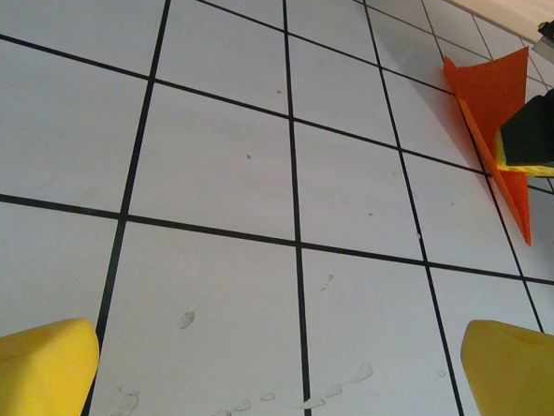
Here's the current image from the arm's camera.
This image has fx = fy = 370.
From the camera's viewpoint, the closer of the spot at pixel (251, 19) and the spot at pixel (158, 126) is the spot at pixel (158, 126).
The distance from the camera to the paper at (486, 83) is thirty-seven centimetres.
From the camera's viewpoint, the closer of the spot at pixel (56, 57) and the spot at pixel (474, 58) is the spot at pixel (56, 57).
